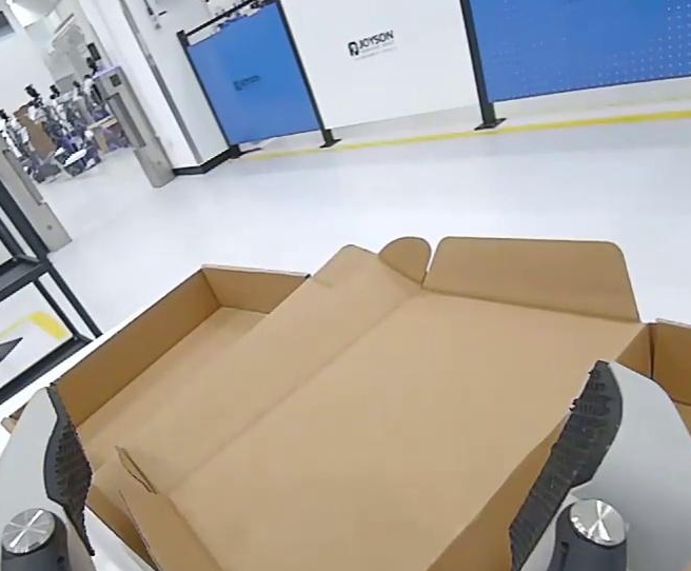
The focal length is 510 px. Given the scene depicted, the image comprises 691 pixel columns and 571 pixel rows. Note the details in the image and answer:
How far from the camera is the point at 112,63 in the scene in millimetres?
4707

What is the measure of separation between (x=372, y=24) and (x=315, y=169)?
0.909 meters

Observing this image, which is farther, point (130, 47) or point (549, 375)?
point (130, 47)

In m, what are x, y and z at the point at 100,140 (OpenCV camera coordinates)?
(-2.605, -1.485, 5.394)

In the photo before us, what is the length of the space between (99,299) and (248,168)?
1.703 meters

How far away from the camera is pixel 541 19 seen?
103.44 inches

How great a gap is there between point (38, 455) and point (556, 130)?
2.820m

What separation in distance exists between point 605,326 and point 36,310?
368.4 centimetres

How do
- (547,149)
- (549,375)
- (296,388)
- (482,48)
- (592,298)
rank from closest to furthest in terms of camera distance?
(549,375) < (592,298) < (296,388) < (547,149) < (482,48)

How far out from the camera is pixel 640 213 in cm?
175.4

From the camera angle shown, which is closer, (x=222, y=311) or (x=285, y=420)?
(x=285, y=420)

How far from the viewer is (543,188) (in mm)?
2146

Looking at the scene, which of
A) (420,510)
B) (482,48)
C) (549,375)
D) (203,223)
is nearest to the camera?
(420,510)

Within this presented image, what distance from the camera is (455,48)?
2987 millimetres

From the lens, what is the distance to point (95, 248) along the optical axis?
3.968 meters

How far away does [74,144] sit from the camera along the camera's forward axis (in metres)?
5.415

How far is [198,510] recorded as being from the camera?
34.4cm

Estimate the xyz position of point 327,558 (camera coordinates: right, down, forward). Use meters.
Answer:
(-0.014, 0.156, 0.271)

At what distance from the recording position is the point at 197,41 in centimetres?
448.5

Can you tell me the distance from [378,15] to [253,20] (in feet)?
3.510

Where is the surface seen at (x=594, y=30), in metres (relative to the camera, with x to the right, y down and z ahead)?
(1.130, -1.174, 2.500)

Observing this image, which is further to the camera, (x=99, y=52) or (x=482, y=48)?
(x=99, y=52)

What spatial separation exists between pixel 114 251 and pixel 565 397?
388.8 centimetres
